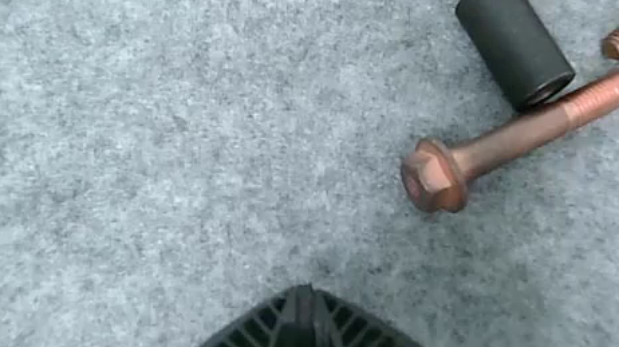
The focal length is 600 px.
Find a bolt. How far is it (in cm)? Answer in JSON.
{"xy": [525, 126], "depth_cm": 15.8}
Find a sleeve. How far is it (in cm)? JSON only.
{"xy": [515, 40], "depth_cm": 15.9}
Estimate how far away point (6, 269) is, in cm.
15.4
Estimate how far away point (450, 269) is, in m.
0.157
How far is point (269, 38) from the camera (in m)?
0.174
